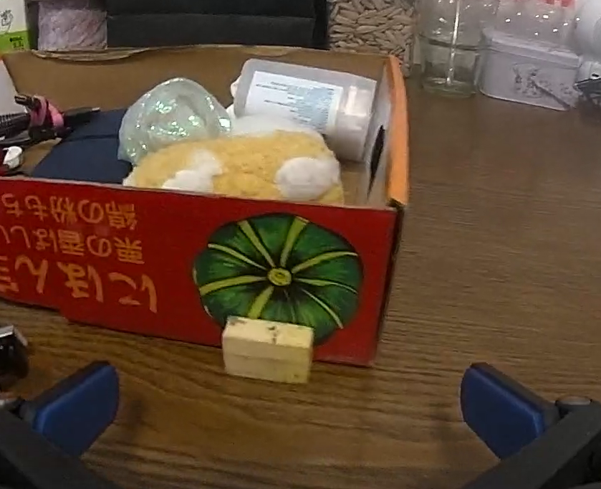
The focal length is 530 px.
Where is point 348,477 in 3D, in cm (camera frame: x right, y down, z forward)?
(1.6, 7.6, 16.3)

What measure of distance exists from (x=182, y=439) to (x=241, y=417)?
0.89 inches

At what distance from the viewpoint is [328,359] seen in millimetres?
204

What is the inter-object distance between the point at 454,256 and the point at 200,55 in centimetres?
23.3

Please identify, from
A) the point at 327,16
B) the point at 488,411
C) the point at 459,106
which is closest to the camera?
the point at 488,411

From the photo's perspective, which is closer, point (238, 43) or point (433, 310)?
point (433, 310)

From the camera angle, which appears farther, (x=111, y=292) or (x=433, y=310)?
(x=433, y=310)

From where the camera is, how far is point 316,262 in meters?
0.178

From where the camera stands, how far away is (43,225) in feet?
0.613

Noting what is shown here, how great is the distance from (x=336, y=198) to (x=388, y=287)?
65 mm

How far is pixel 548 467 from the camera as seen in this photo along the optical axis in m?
0.067

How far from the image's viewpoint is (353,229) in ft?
0.558

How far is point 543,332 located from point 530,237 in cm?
8.6

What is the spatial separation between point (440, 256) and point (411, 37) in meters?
0.363

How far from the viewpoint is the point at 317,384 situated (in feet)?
0.649

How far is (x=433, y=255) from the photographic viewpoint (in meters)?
0.275

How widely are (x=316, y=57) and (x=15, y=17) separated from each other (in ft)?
1.685

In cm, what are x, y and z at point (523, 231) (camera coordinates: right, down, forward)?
(13.3, -0.7, 29.8)

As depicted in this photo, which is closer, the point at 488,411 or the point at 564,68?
the point at 488,411

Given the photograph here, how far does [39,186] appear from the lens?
17.6cm

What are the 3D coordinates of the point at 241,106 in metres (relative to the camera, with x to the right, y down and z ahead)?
(-0.036, -0.084, 0.316)

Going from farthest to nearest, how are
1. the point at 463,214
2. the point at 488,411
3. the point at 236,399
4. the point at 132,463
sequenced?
the point at 463,214 → the point at 236,399 → the point at 132,463 → the point at 488,411

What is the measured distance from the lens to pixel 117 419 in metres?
0.178
